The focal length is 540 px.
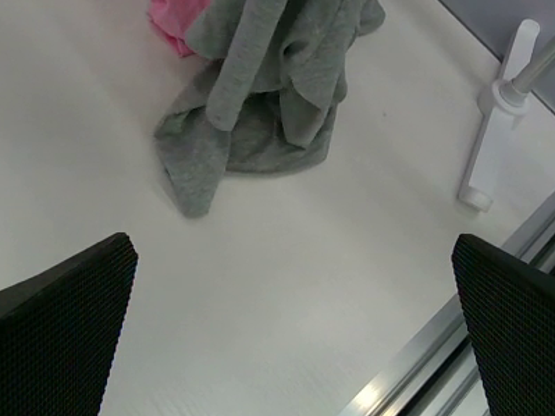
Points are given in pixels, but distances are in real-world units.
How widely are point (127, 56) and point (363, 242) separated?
0.936 feet

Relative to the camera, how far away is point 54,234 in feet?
1.361

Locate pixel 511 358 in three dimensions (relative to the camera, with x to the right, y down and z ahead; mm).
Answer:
(49, 32, 113)

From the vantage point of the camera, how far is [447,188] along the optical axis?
0.568 meters

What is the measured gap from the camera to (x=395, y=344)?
462 millimetres

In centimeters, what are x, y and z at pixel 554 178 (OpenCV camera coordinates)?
(33.3, -3.5, 63.4)

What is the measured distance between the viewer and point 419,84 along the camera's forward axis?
63.6 centimetres

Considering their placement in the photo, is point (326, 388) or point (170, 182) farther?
point (170, 182)

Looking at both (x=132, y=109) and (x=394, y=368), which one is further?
(x=132, y=109)

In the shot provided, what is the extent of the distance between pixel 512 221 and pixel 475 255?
0.486 metres

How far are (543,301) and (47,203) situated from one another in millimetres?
398

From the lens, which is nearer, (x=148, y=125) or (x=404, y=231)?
(x=148, y=125)

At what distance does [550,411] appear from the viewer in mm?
96

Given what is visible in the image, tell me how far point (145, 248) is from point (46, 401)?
13.14 inches

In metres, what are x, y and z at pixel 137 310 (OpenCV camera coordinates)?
(-0.103, 0.075, 0.407)

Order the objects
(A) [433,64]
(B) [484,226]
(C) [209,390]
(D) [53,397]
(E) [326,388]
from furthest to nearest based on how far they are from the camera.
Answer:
(A) [433,64], (B) [484,226], (E) [326,388], (C) [209,390], (D) [53,397]

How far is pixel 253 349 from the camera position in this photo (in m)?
0.421

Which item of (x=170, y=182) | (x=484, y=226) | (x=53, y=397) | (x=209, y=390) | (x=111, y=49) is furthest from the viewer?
(x=484, y=226)

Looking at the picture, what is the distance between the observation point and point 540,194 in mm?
612

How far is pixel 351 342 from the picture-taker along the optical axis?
1.476 feet

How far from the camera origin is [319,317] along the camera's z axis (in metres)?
0.451

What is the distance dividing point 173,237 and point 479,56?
496 millimetres

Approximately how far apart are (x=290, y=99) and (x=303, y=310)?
0.185 meters
